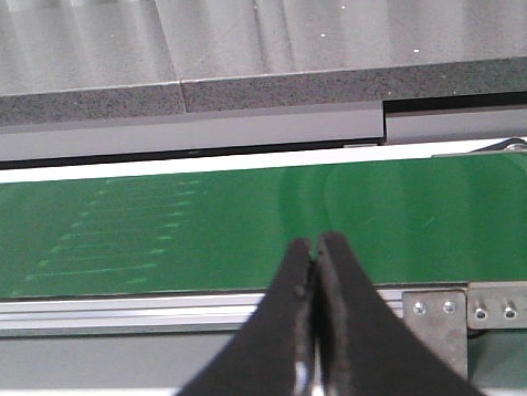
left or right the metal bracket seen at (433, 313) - Right.
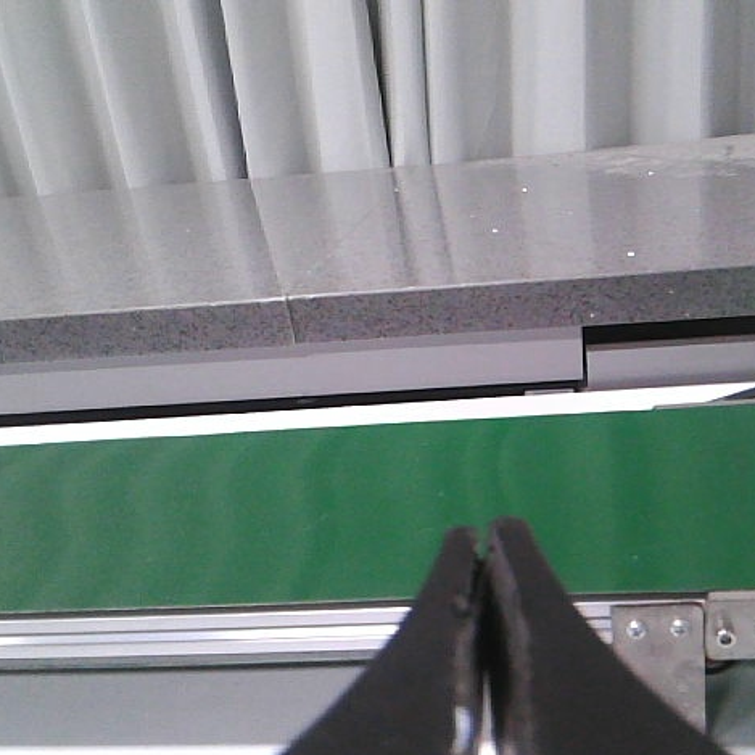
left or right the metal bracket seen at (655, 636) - Right.
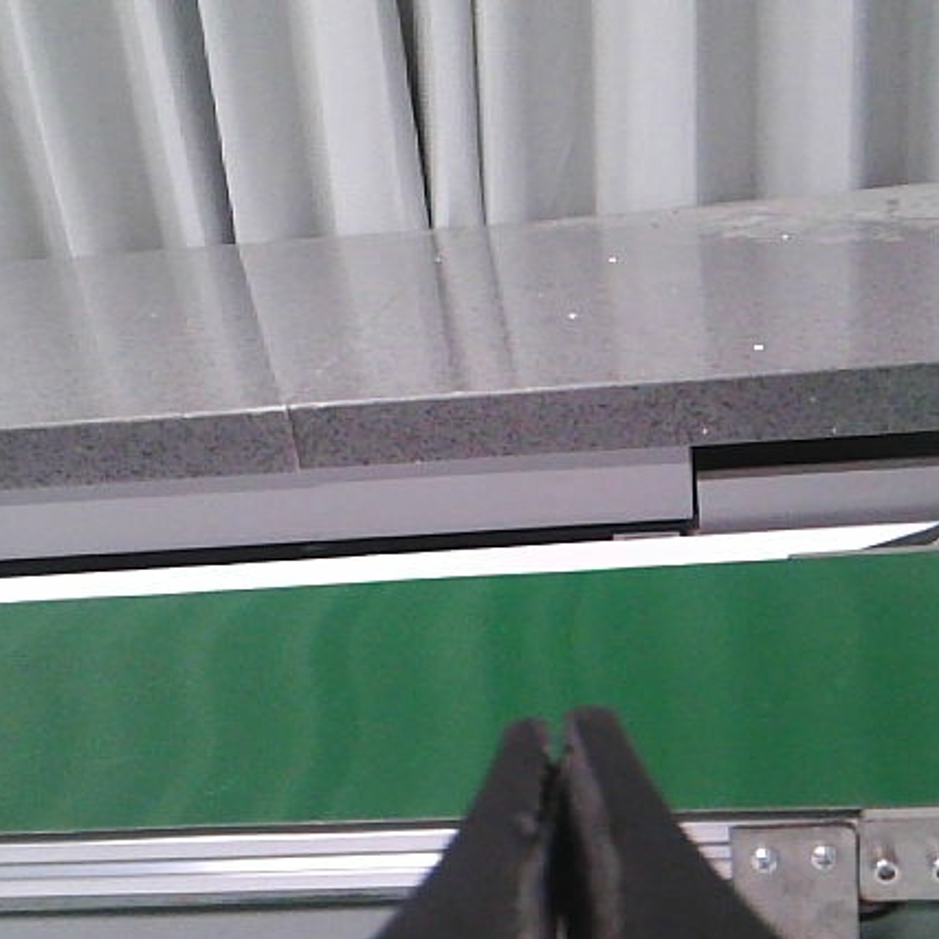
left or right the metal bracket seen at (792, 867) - Right.
